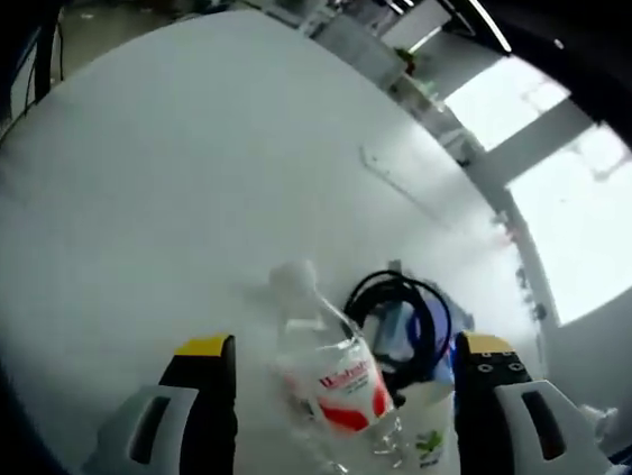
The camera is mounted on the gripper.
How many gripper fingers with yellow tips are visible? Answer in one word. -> Two
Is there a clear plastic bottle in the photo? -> Yes, there is
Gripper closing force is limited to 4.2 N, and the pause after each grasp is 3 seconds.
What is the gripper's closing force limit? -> 4.2 N
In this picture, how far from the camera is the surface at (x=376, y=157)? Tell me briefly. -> About 405 mm.
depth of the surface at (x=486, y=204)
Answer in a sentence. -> The surface at (x=486, y=204) sits about 1060 mm away.
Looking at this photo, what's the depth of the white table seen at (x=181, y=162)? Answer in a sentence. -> It's about 179 mm away.
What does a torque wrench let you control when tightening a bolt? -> It lets you control how much torque is applied to the bolt.
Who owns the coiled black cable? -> Can't tell from the photo
